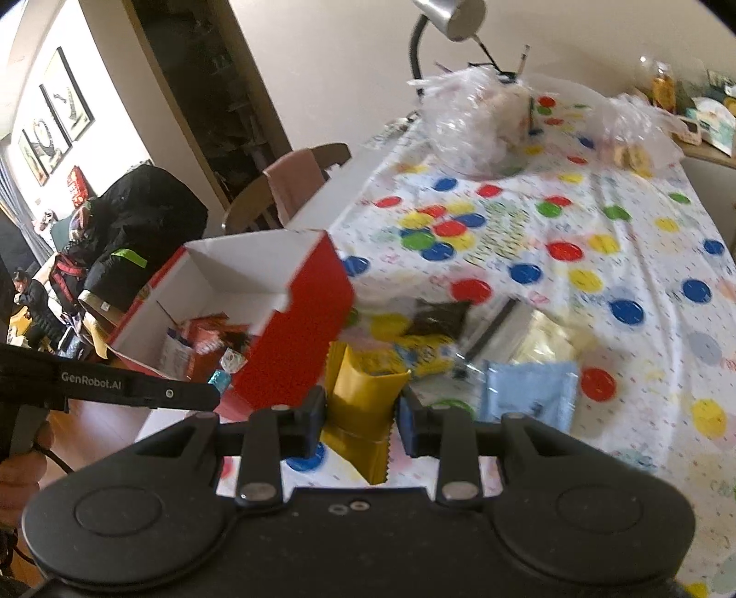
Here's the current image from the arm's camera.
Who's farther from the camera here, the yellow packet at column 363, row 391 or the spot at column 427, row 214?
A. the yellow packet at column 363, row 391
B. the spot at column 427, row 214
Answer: B
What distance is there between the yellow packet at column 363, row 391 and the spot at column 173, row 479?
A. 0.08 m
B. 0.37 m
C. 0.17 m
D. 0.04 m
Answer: A
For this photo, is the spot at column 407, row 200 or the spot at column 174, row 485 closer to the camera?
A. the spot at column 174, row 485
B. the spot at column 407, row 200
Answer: A
